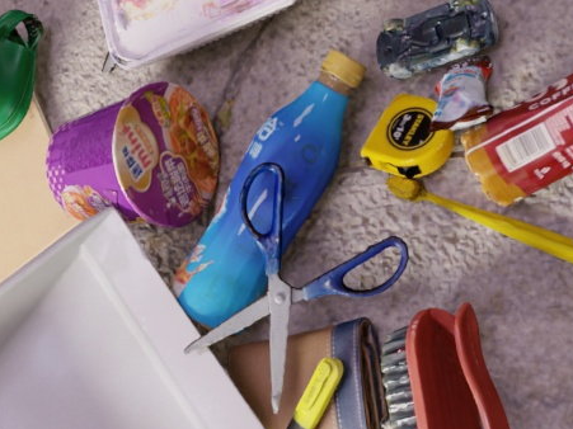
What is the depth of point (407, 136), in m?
0.797
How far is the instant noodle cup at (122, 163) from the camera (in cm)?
89.9
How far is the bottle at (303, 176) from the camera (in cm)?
84.2
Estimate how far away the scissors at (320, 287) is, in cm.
79.6
